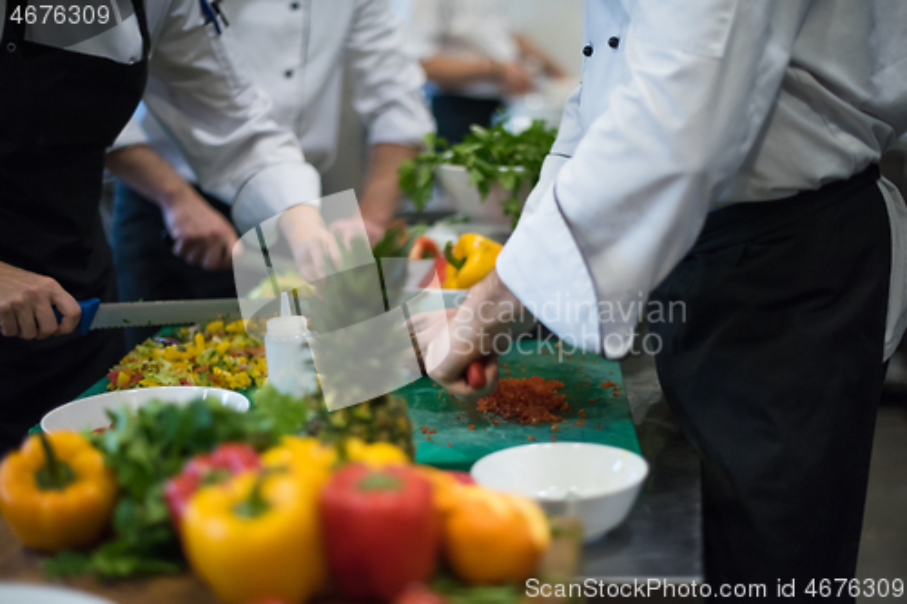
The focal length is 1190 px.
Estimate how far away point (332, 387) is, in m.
1.105
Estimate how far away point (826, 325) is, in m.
1.208
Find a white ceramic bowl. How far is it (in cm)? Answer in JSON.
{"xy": [133, 399], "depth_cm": 125.1}
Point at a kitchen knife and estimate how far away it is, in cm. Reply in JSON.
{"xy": [153, 312], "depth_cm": 153.2}
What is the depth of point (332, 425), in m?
1.049
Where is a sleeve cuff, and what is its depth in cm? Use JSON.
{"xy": [561, 283], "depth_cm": 113.4}
